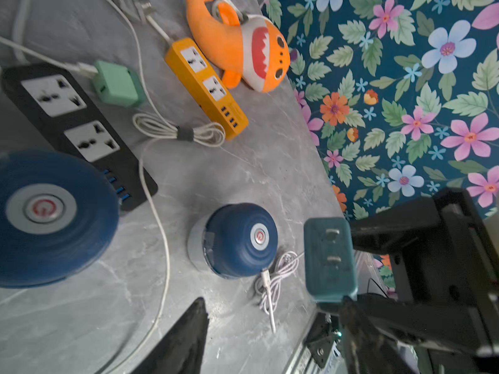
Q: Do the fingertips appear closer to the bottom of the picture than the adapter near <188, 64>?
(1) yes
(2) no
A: 1
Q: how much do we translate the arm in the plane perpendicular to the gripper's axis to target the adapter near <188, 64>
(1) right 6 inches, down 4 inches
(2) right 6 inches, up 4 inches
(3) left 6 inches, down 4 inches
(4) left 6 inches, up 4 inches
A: 4
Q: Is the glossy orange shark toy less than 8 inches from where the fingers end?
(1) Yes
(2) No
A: 2
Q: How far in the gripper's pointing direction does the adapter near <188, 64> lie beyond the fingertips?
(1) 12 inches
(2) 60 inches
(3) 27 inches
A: 1
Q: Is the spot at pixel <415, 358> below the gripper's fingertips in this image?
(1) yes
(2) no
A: 1
